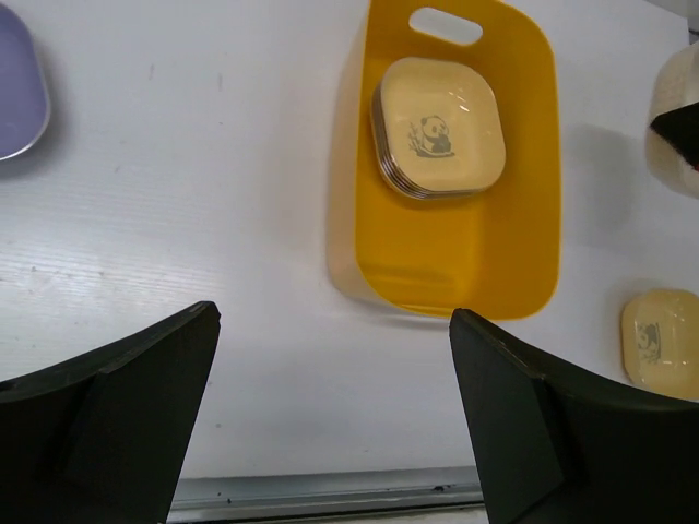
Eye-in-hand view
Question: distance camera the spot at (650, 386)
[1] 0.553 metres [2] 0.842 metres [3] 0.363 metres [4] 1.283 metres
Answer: 1

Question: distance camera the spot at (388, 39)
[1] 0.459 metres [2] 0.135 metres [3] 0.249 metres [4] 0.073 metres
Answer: 1

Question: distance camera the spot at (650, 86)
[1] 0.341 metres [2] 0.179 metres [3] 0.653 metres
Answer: 3

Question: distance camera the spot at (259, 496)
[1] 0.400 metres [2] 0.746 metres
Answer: 1

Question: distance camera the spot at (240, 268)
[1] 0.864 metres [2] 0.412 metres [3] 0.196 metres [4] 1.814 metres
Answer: 2

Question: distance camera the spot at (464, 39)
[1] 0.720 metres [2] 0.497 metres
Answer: 2

